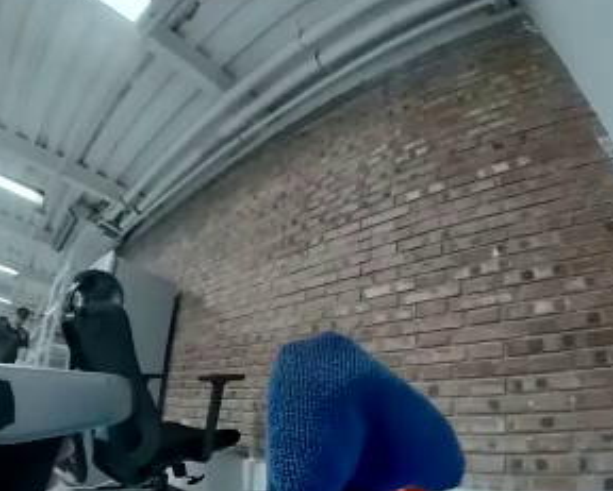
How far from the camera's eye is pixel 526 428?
0.70 metres

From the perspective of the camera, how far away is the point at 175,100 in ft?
8.19

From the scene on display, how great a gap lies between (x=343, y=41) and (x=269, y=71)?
0.50 m

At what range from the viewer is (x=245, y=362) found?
1.50m

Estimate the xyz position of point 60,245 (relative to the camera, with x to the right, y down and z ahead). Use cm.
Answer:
(-300.7, -15.1, 349.4)

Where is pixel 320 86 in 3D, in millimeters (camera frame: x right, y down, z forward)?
(80, -995, 1996)

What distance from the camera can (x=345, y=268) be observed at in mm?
1416

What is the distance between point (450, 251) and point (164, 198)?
250.9 centimetres

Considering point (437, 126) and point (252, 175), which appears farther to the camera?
point (252, 175)

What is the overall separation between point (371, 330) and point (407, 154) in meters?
0.88

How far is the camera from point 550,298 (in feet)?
2.81

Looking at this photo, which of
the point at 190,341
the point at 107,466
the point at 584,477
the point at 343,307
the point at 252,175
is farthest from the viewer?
the point at 252,175

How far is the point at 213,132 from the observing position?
7.997ft

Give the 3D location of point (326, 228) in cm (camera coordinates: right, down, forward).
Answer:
(9.9, -8.6, 161.4)

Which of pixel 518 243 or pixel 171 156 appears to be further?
pixel 171 156

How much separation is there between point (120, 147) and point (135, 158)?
173 millimetres

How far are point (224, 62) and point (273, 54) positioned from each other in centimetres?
35.1

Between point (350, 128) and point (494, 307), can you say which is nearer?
point (494, 307)

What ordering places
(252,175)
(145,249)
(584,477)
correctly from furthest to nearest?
(145,249), (252,175), (584,477)

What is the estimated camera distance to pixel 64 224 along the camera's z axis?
345.5 centimetres

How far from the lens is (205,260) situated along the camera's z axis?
7.171ft

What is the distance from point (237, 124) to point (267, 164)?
36.1 centimetres

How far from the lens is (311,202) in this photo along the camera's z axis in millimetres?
1777
